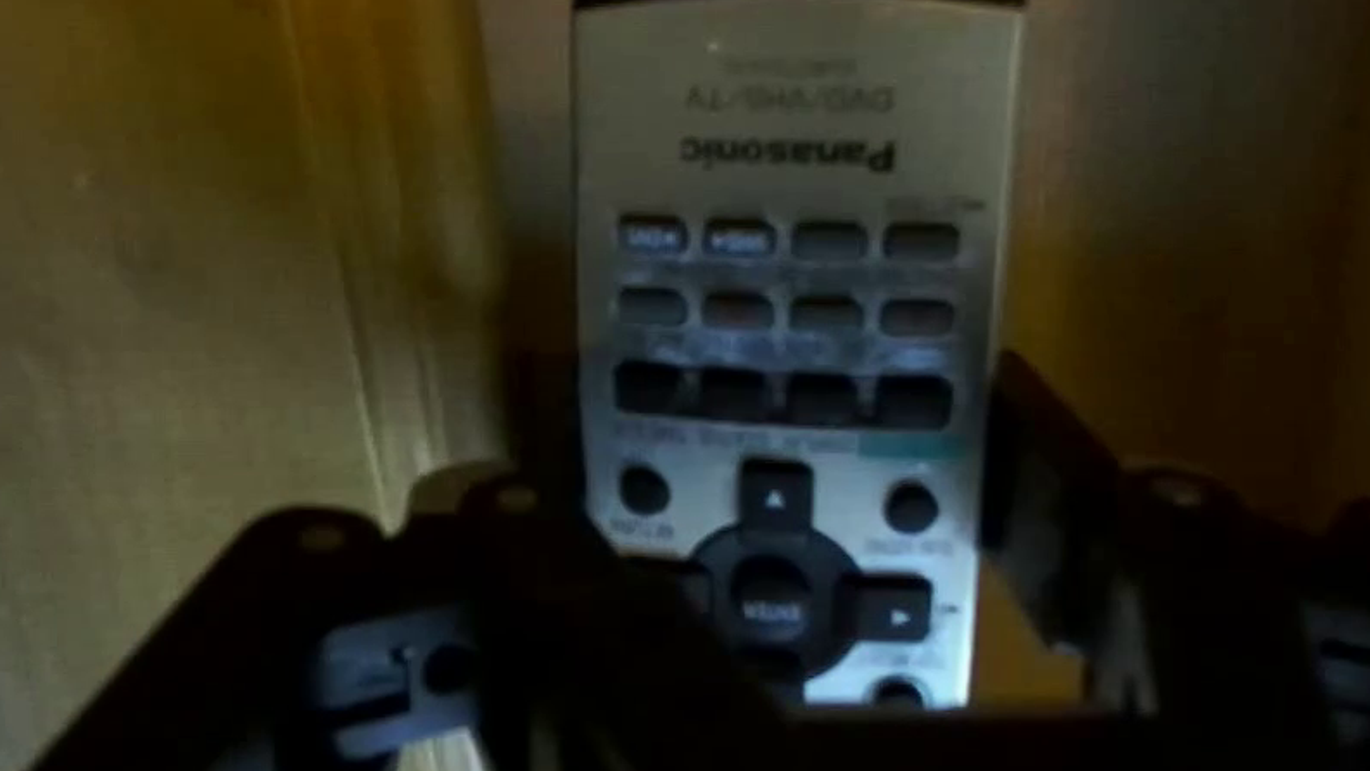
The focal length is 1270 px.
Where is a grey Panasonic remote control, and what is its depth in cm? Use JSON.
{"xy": [793, 95], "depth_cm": 13.9}
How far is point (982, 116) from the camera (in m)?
0.14
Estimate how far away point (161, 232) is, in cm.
15.3
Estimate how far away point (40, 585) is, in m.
0.18
